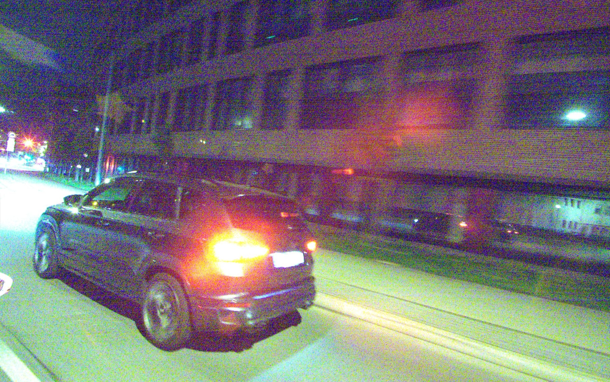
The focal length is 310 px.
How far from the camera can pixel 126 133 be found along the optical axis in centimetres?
2756

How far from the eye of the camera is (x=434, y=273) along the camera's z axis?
25.1 ft

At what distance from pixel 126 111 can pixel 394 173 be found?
2494 centimetres

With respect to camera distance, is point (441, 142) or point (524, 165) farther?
point (441, 142)

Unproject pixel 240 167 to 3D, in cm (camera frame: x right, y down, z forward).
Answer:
(-415, -192, 1982)

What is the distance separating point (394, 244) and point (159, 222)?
9159 mm

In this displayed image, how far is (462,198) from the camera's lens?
41.4ft

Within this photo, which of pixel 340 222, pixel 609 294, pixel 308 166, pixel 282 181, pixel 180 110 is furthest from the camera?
pixel 180 110

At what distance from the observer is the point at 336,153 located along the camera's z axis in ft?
43.6

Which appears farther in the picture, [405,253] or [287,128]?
[287,128]

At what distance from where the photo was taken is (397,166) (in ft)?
38.7

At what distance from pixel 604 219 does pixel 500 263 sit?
5511 millimetres

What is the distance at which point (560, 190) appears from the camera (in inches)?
419

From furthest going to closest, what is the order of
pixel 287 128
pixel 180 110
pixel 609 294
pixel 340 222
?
1. pixel 180 110
2. pixel 340 222
3. pixel 287 128
4. pixel 609 294

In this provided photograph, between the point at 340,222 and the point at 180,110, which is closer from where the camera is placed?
the point at 340,222

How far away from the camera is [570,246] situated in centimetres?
1521

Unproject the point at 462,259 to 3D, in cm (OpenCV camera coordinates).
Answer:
(448, 167, 901)

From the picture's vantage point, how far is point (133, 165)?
30538mm

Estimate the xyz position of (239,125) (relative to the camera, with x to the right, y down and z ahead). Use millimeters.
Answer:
(-3661, -3913, 17248)

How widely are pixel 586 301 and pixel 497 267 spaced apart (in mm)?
2164

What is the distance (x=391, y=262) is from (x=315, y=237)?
5.93 m

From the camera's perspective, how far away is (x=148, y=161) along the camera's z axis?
1105 inches

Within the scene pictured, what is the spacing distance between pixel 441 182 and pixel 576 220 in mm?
4918
